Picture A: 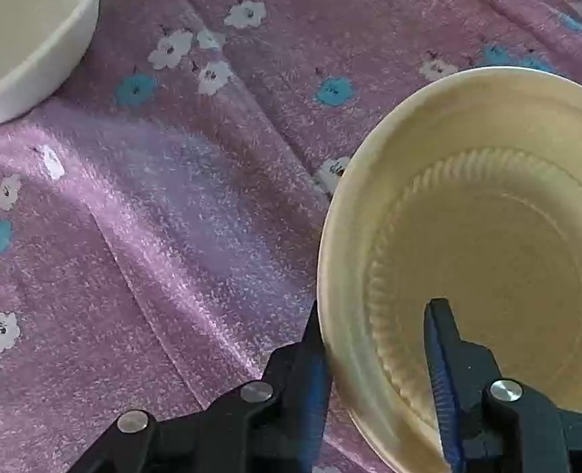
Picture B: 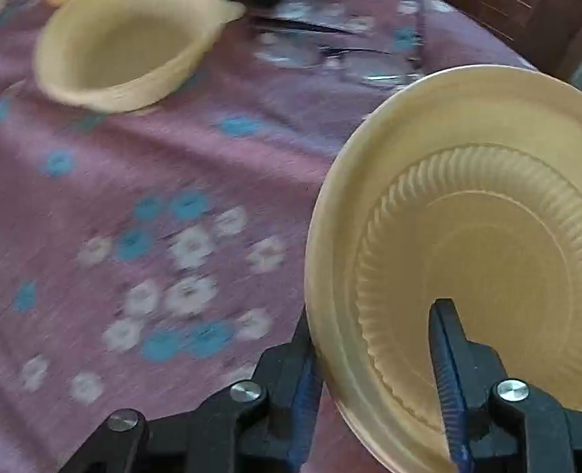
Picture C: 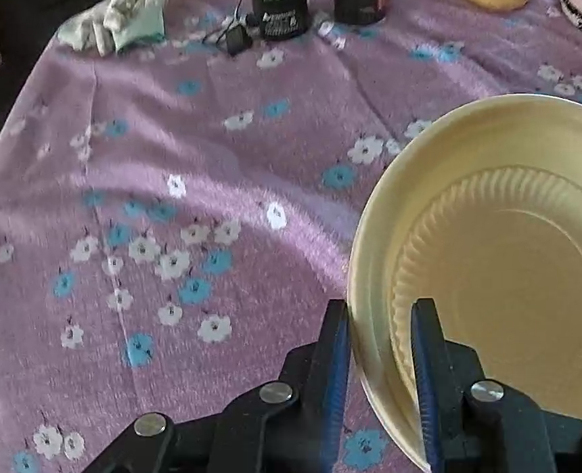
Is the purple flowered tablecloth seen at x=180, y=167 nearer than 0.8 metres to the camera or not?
Yes.
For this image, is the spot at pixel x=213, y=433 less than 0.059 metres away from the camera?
No.
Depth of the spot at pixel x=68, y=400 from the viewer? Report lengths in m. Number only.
0.239
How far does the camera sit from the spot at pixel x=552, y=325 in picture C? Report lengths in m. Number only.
0.139
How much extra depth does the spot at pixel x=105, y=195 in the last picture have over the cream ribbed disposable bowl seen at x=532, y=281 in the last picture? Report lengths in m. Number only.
0.184
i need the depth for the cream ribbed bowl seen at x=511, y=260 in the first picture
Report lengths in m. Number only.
0.139
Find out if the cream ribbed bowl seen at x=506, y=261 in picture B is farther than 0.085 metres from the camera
Yes.
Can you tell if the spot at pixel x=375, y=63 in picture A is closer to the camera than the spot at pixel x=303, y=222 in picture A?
No.
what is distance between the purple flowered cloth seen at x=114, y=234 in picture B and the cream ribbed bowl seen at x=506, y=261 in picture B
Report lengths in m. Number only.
0.217
